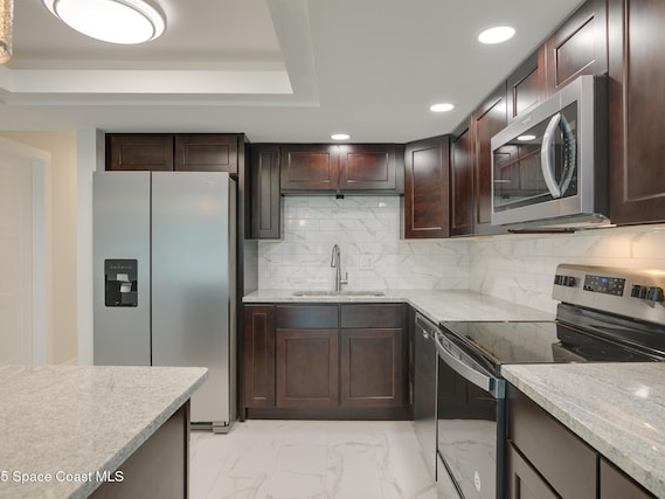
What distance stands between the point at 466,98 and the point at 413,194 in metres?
0.98

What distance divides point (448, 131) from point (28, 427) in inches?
109

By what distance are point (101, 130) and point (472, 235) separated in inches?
107

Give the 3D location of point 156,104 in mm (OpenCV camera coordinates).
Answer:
(-1064, -875, 2401)

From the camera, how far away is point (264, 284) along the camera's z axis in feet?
11.4

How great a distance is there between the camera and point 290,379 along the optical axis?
2916 millimetres

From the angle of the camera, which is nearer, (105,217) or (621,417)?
(621,417)

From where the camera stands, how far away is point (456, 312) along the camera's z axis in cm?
220

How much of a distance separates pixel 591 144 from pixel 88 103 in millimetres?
2635

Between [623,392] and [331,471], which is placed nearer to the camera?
[623,392]

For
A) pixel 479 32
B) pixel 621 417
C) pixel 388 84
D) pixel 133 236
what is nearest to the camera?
pixel 621 417

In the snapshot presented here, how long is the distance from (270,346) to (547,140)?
2.29m

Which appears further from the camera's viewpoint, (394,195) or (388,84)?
(394,195)

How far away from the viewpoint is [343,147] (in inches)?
125

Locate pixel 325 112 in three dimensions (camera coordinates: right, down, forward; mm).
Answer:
(-42, -854, 2468)

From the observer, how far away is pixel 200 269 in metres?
2.73

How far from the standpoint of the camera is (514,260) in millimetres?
2589

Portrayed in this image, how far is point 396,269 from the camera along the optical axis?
3.46 meters

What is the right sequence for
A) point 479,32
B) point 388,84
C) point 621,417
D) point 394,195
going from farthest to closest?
point 394,195 > point 388,84 > point 479,32 > point 621,417

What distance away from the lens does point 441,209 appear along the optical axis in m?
2.89

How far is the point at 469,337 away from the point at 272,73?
1.79 meters

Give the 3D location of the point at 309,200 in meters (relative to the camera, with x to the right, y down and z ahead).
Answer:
(-0.20, -0.43, 3.45)

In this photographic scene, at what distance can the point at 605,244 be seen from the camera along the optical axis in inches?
68.0
